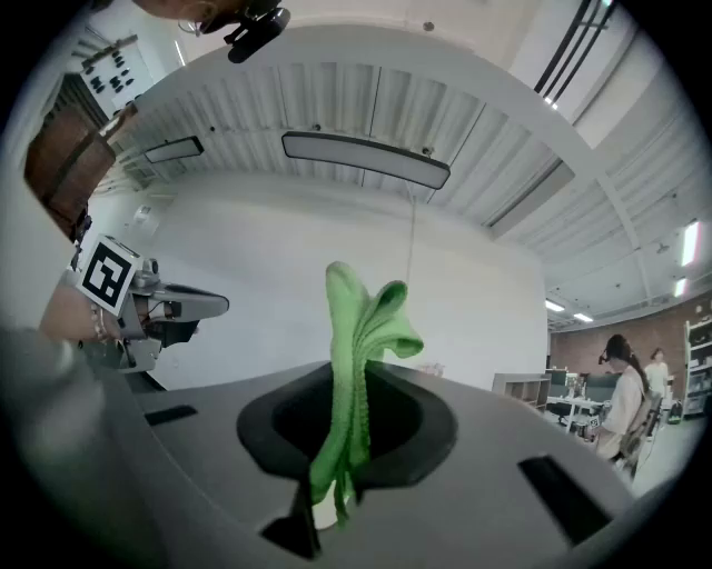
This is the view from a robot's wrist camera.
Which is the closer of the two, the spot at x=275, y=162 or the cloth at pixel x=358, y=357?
The cloth at pixel x=358, y=357.
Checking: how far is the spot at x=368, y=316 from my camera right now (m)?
0.110 meters.
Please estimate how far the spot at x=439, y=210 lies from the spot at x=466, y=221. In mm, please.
343 millimeters.
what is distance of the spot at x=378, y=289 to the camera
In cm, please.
129.6 centimeters.
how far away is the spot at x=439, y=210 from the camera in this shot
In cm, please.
160.7 centimeters.
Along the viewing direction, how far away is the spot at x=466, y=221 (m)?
1.601 meters.
